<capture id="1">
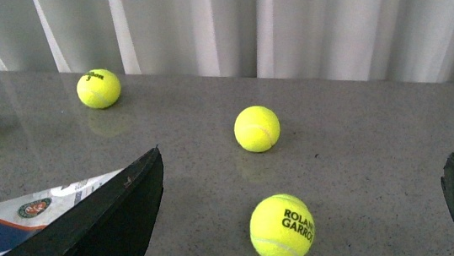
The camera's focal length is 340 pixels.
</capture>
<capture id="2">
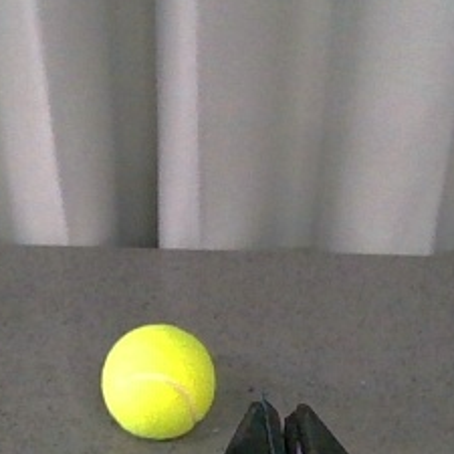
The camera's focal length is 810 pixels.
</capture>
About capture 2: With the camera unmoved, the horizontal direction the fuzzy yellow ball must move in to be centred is right.
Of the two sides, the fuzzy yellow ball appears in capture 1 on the left.
